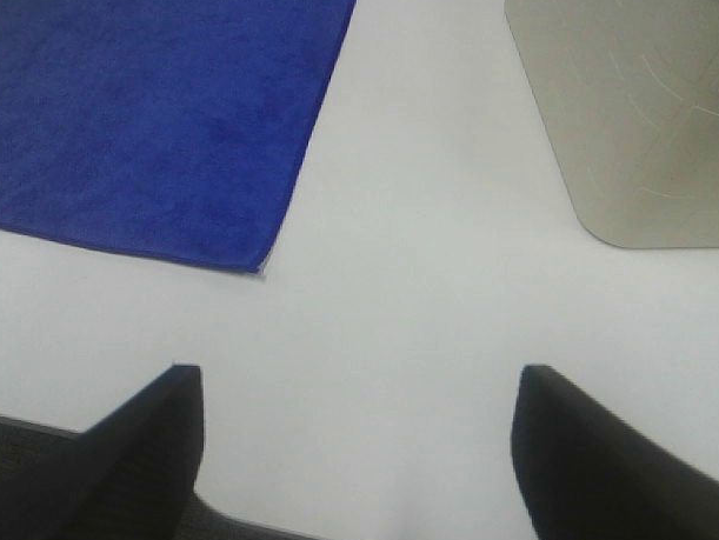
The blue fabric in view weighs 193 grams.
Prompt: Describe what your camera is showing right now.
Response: A blue cloth lies flat on a white surface, with part of a smooth beige object at the upper right and two dark gripper fingers at the bottom.

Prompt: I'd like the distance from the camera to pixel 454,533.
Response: It's 30.5 cm away.

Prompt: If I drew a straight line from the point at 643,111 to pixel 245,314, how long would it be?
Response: I get 25.7 cm.

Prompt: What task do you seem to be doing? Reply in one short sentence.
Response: I seem to be about to handle or fold a cloth on a table.

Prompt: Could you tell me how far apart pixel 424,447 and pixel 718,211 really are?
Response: ~22.6 cm

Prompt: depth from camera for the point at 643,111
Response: Approximately 31.6 cm.

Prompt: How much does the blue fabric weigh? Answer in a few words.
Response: 193 grams

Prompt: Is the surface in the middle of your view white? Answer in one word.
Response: Yes

